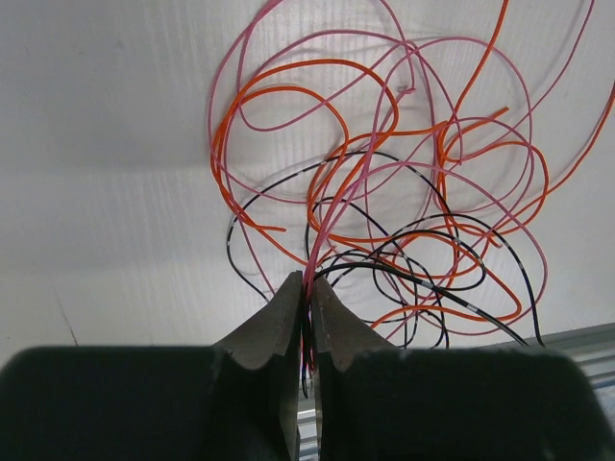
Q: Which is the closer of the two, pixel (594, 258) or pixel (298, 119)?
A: pixel (298, 119)
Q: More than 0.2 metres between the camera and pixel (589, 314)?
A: Yes
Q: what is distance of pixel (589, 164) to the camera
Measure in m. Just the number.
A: 0.234
